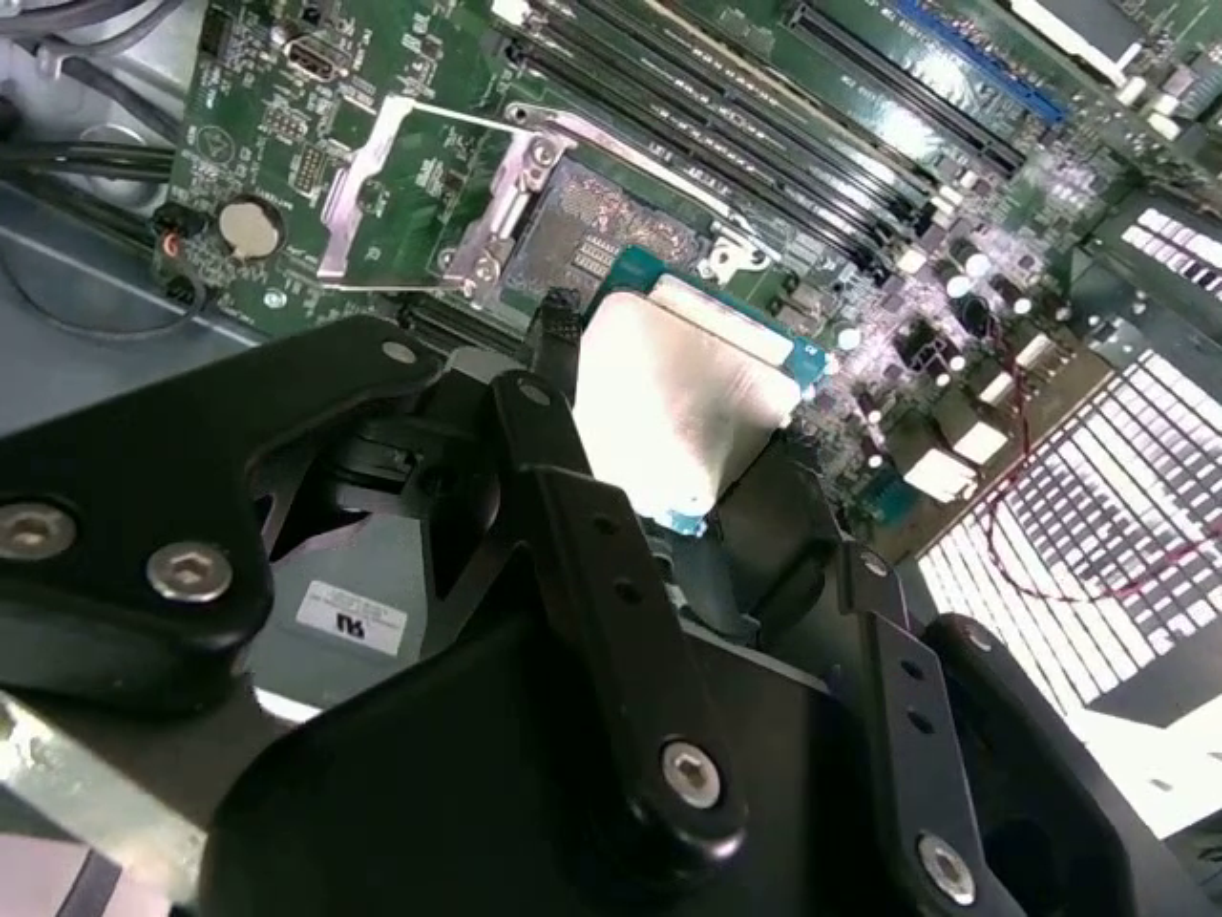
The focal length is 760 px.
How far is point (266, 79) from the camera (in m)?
0.24
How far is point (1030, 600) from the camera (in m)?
0.24
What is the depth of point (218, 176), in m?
0.26
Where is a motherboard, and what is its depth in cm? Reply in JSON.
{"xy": [888, 172], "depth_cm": 24.8}
